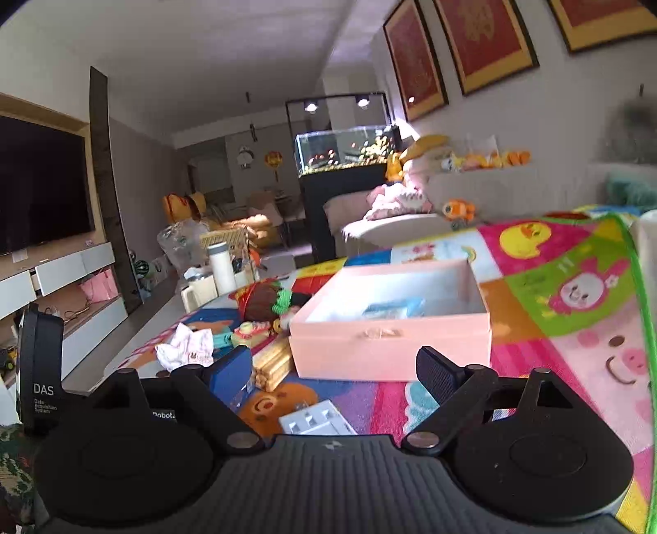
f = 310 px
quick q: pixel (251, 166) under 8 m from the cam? Yes
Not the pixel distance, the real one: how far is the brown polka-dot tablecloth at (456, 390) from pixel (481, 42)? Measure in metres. This photo doesn't show any brown polka-dot tablecloth.
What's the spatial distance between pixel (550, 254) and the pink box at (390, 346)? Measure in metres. 0.38 m
